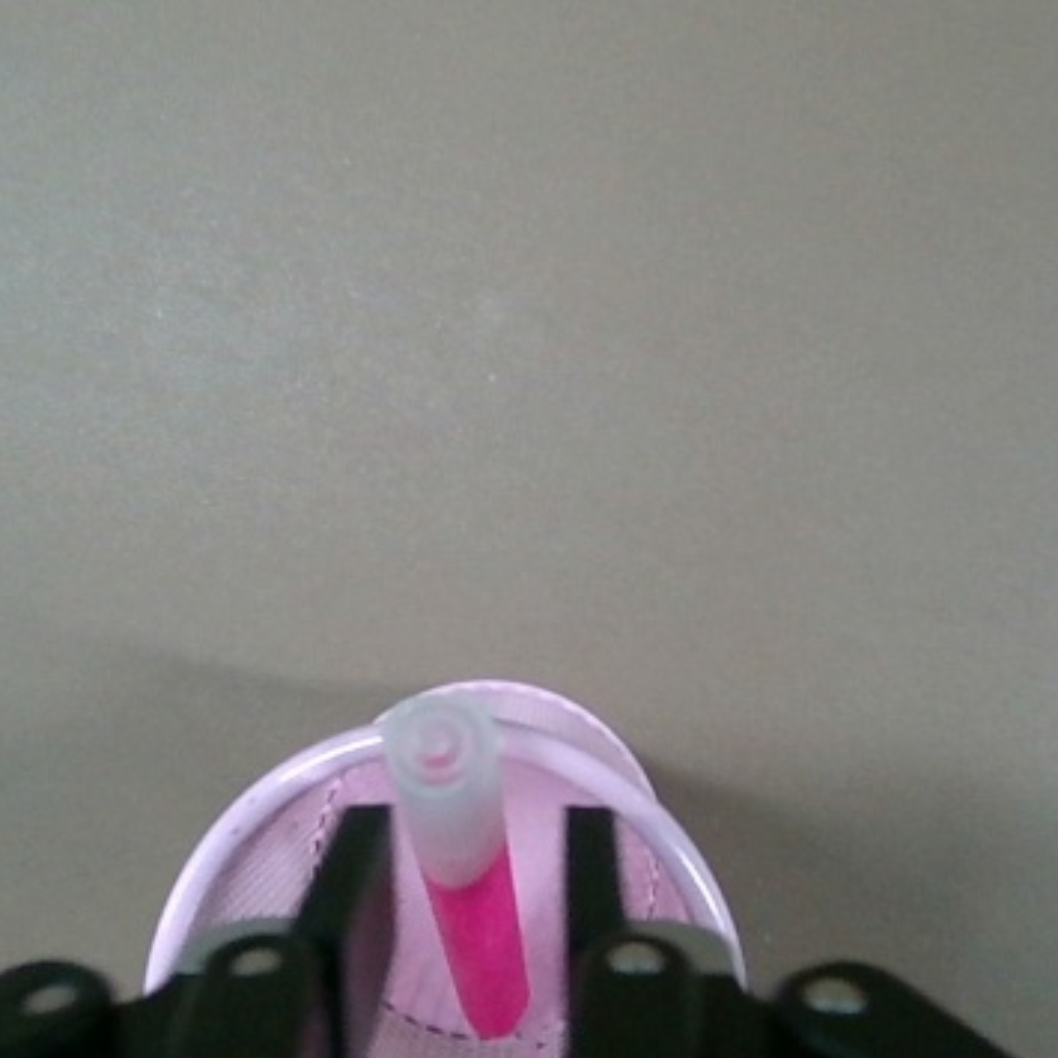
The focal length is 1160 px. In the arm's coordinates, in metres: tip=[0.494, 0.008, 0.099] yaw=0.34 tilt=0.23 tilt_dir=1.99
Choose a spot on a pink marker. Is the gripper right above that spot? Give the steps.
Pink marker: at (442, 743)
Going straight down, the gripper lands at: (478, 917)
Gap right in the image ≈ -0.002 m
Gap up in the image ≈ 0.027 m
Image right, in the arm's axes = (cos(yaw), sin(yaw)) = (cos(0.34), sin(0.34)) = (0.943, 0.333)
Image up, in the arm's axes = (-sin(yaw), cos(yaw)) = (-0.333, 0.943)
Move = gap right × image right + gap up × image up = -0.002 × (0.943, 0.333) + 0.027 × (-0.333, 0.943) = (-0.011, 0.025) m
Goal = tip + move = (0.494, 0.008) + (-0.011, 0.025) = (0.483, 0.033) m
Distance to move = √((-0.011)² + 0.025²) = 0.027 m
Lined up (within 0.02 m)? 0.027 ≥ 0.02, so no
